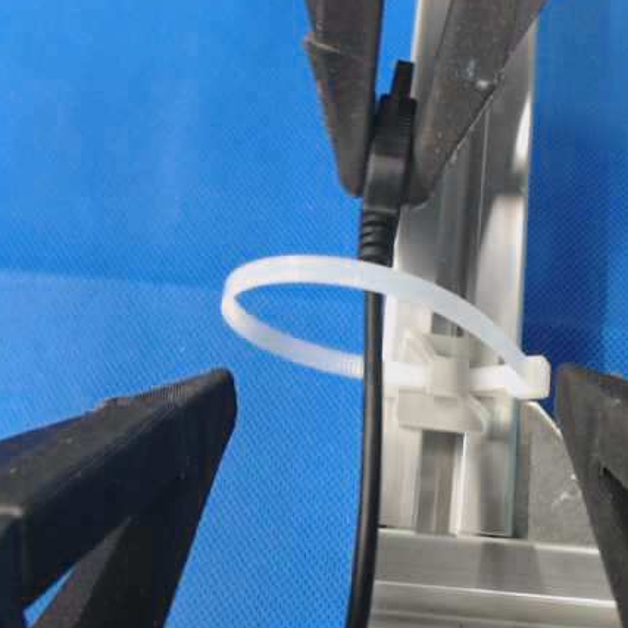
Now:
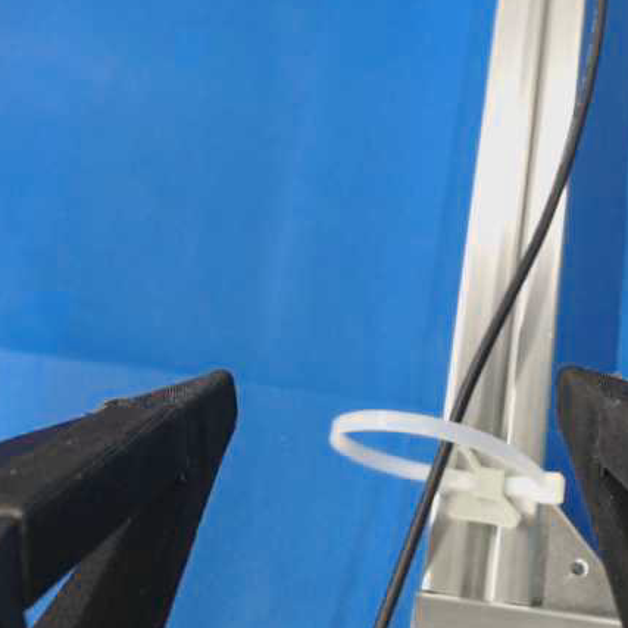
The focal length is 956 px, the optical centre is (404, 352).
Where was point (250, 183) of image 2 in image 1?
[137, 39]
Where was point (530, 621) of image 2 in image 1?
[509, 559]
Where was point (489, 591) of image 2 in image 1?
[455, 521]
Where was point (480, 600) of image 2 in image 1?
[444, 534]
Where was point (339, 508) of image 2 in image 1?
[257, 431]
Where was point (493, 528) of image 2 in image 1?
[457, 437]
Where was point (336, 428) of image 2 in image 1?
[229, 289]
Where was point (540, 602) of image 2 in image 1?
[523, 532]
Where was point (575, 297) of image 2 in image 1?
[549, 161]
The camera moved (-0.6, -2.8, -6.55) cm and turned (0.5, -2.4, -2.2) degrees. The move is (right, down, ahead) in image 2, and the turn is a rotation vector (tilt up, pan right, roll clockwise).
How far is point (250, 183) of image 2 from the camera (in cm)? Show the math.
In image 1: (137, 39)
Lens distortion: small
With the camera's turn undone = (137, 39) rotated by (-0.5, 2.4, 2.2) degrees = (192, 42)
Disparity in y = 42 − 183 = -141 px
Pixels from centre = 42 − 352 = -310 px
Depth = (focal length × move down − pixels from centre × move ahead) / disparity = (956 × (-2.8) − (-310) × (-6.55)) / (-141) = (-2676.8 − 2030.5) / (-141) = -4707.3 / (-141) = 33.4 cm
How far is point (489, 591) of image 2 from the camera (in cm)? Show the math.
In image 1: (455, 521)
Lens distortion: small
With the camera's turn undone = (455, 521) rotated by (-0.5, 2.4, 2.2) degrees = (489, 533)
Disparity in y = 533 − 591 = -58 px
Pixels from centre = 533 − 352 = 181 px
Depth = (focal length × move down − pixels from centre × move ahead) / disparity = (956 × (-2.8) − 181 × (-6.55)) / (-58) = (-2676.8 − (-1185.55)) / (-58) = -1491.25 / (-58) = 25.7 cm
